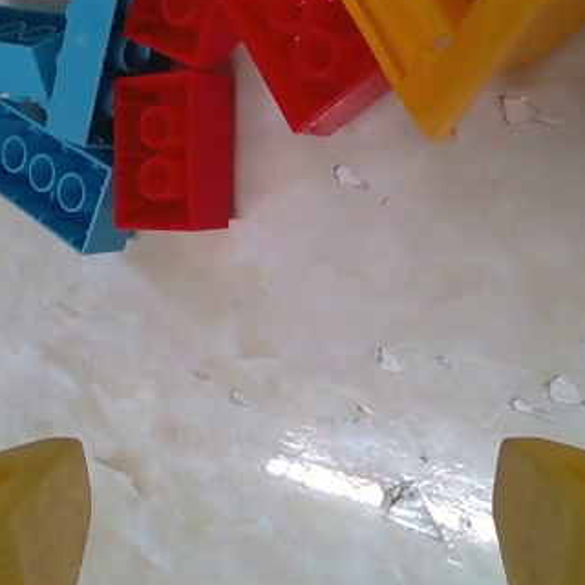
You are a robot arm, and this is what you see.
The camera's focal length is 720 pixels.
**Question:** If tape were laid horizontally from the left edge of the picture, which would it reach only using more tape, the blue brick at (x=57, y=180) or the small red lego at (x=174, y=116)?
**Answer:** The small red lego

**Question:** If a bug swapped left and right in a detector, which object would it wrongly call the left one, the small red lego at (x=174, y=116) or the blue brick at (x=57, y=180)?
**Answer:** The small red lego

